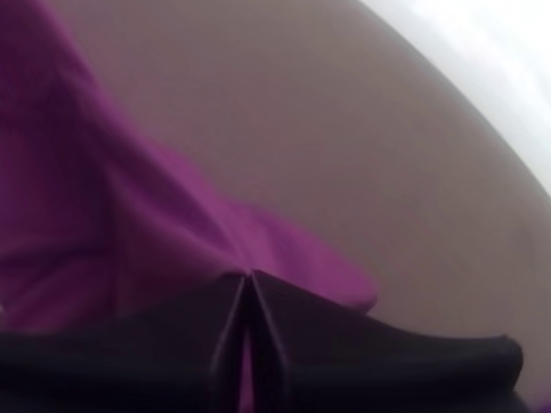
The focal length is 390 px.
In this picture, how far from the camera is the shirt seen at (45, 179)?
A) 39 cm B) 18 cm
B)
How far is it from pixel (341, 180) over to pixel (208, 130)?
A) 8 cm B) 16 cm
A)
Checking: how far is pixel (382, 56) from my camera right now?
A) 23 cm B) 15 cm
A)
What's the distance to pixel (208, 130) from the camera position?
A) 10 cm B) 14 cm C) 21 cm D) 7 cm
C)
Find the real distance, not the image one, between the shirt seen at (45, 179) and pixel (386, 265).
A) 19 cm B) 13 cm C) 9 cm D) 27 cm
A)
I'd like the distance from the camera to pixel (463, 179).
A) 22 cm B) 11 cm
A)
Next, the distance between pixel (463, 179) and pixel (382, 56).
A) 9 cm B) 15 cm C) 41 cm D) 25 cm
A)
